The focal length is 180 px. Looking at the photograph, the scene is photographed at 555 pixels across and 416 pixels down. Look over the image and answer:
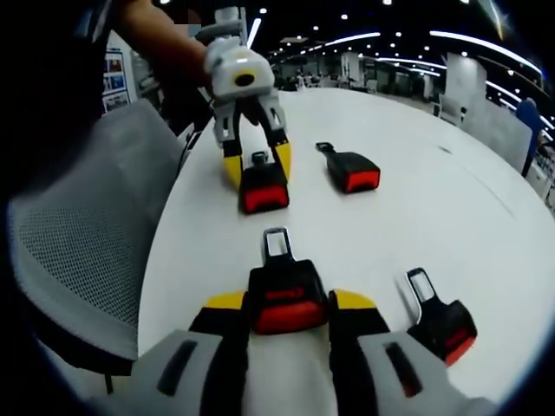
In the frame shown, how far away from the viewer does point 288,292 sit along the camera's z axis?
10.8cm

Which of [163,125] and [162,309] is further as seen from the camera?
[163,125]

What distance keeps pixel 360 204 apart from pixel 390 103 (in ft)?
3.350

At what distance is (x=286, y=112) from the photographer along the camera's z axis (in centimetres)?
57.7

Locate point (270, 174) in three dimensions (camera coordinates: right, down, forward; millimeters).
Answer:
(-15, -43, 205)

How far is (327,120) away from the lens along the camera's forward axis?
45.1 cm

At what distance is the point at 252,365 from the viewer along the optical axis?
3.49 inches

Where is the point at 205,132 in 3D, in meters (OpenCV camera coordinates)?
(-0.246, -0.255, 0.504)

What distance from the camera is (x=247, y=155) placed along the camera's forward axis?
315 millimetres

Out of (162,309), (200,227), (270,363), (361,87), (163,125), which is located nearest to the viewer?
(270,363)

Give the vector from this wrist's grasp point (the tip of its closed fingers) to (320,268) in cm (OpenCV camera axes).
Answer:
(2.6, -1.7, 1.7)

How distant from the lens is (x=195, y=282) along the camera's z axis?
0.456 feet

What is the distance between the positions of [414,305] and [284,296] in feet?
0.338

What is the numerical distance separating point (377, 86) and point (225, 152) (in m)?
6.547

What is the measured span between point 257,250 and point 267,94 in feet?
0.650

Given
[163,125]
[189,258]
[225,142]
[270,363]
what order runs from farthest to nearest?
[163,125]
[225,142]
[189,258]
[270,363]

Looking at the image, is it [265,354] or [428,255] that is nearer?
[265,354]

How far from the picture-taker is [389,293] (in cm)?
11.5

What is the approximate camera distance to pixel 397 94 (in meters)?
4.130

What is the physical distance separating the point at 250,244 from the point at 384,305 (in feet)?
0.418

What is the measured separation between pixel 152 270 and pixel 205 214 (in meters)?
0.093

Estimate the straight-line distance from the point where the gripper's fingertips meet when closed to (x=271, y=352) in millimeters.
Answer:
45

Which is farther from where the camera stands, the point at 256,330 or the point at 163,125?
the point at 163,125

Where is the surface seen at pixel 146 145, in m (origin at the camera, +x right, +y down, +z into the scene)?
(-0.257, -0.126, 0.254)

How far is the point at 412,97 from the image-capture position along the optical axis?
3.865 meters

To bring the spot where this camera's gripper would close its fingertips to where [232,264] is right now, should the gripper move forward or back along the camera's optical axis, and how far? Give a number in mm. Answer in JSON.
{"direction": "forward", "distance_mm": 26}

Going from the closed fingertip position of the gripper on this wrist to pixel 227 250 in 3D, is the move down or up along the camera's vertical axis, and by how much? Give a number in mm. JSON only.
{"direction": "up", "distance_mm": 27}
